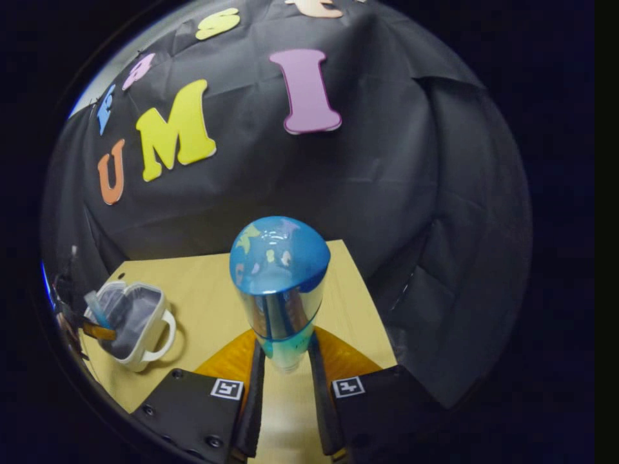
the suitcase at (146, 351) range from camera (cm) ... 25.2
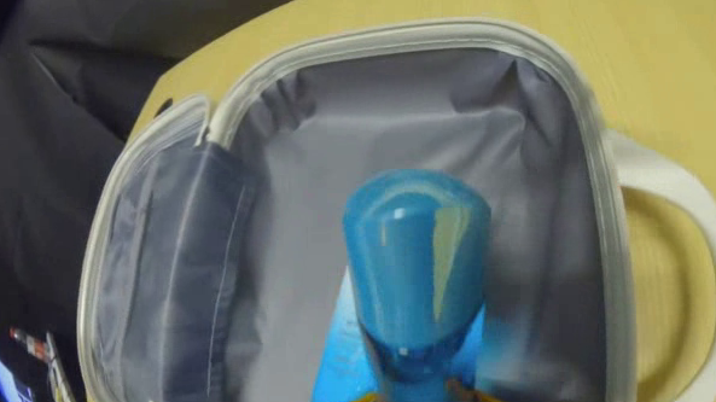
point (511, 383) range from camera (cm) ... 15.1
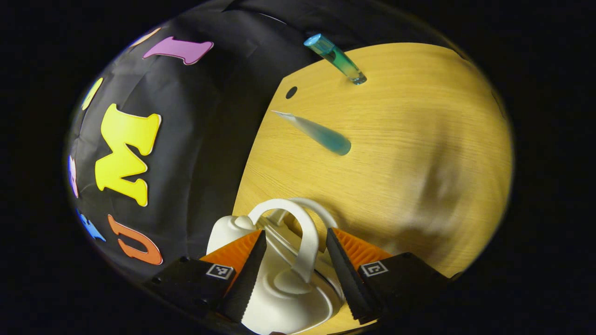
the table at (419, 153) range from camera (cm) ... 15.0
